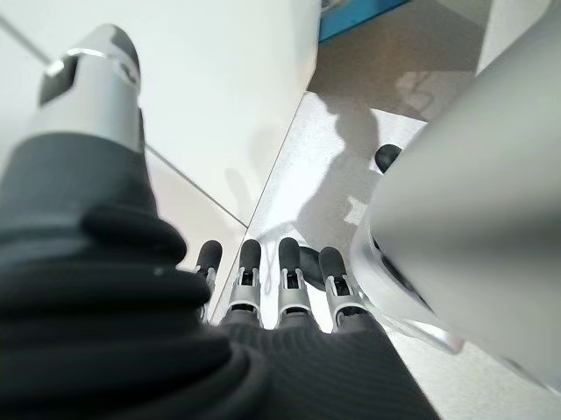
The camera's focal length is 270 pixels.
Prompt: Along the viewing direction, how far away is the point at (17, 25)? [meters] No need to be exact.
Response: 0.11 meters

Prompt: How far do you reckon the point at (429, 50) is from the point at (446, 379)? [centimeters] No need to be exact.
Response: 75 centimeters

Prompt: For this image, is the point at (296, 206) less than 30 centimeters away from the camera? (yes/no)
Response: no

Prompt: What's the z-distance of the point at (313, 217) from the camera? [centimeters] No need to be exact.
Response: 59 centimeters

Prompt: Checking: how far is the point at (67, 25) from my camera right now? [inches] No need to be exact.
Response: 5 inches

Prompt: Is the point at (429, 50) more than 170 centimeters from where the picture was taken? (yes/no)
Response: no

